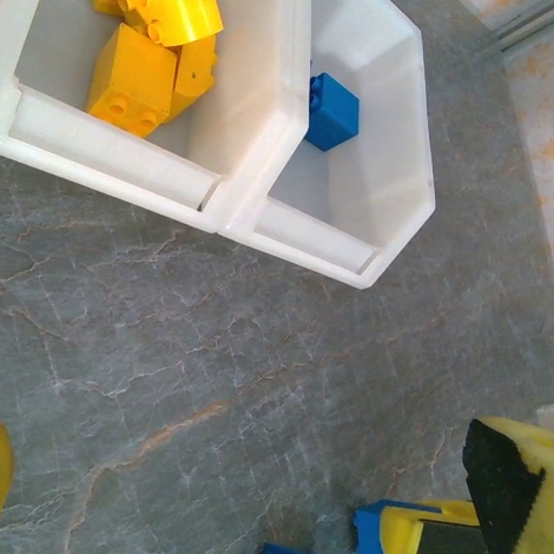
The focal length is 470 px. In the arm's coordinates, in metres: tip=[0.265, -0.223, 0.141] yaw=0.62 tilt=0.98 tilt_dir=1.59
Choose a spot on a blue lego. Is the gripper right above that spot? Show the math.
Blue lego: at (335, 106)
Where the gripper would land: (36, 431)
Offset right in the image: about 0.161 m
Offset up in the image: about 0.207 m
Image right, in the arm's axes = (cos(yaw), sin(yaw)) = (cos(0.62), sin(0.62)) = (0.814, 0.581)
Image up, in the arm's axes = (-sin(yaw), cos(yaw)) = (-0.581, 0.814)
Move = offset right * image right + offset up * image up = 0.161 * (0.814, 0.581) + 0.207 * (-0.581, 0.814) = (0.011, 0.262) m
New position = tip + move = (0.265, -0.223) + (0.011, 0.262) = (0.276, 0.039) m
Length of the move = sqrt(0.011^2 + 0.262^2) = 0.262 m
Lined up (within 0.02 m)? 0.262 >= 0.02, so no
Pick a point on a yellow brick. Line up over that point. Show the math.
Yellow brick: at (133, 73)
Where the gripper would land: (36, 431)
Offset right in the image: about 0.015 m
Offset up in the image: about 0.160 m
Image right, in the arm's axes = (cos(yaw), sin(yaw)) = (cos(0.62), sin(0.62)) = (0.814, 0.581)
Image up, in the arm's axes = (-sin(yaw), cos(yaw)) = (-0.581, 0.814)
Move = offset right * image right + offset up * image up = 0.015 * (0.814, 0.581) + 0.160 * (-0.581, 0.814) = (-0.081, 0.139) m
New position = tip + move = (0.265, -0.223) + (-0.081, 0.139) = (0.184, -0.084) m
Length of the move = sqrt((-0.081)^2 + 0.139^2) = 0.161 m
Lined up before the move (within 0.02 m)? 0.161 >= 0.02, so no
